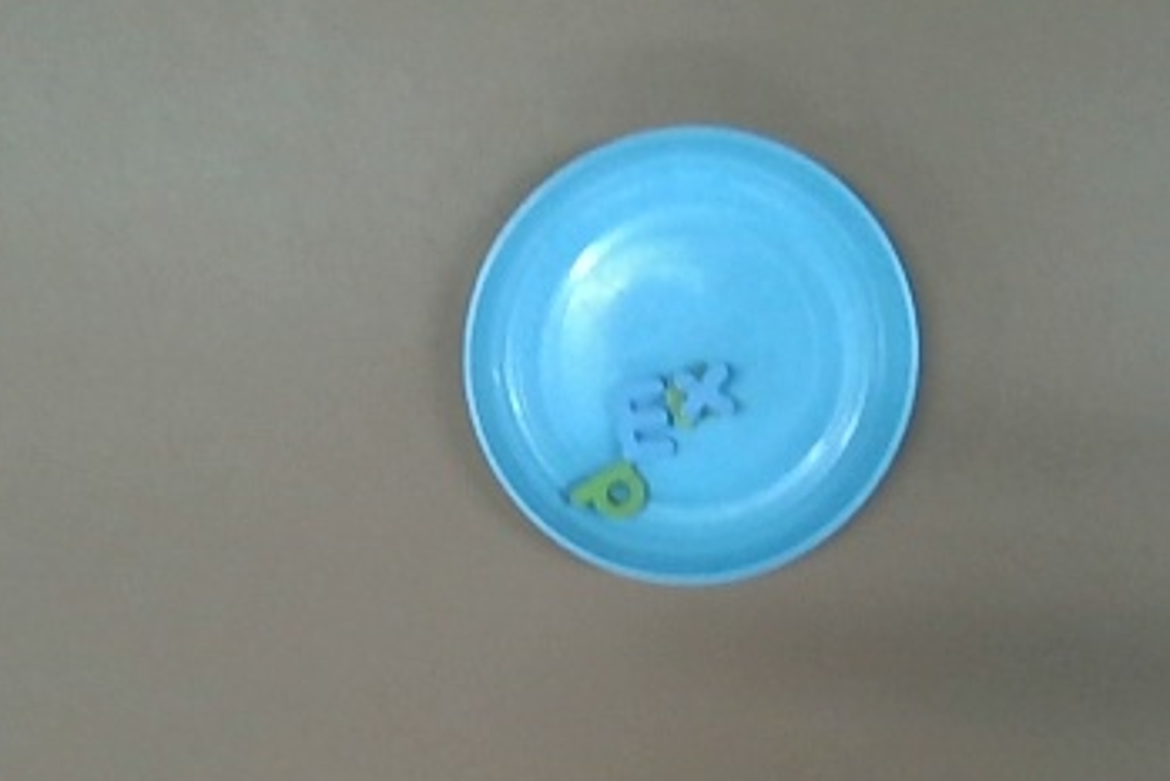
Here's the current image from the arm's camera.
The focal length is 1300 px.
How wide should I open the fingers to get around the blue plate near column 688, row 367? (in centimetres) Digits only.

19.9

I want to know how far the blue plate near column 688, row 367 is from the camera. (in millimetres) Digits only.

595

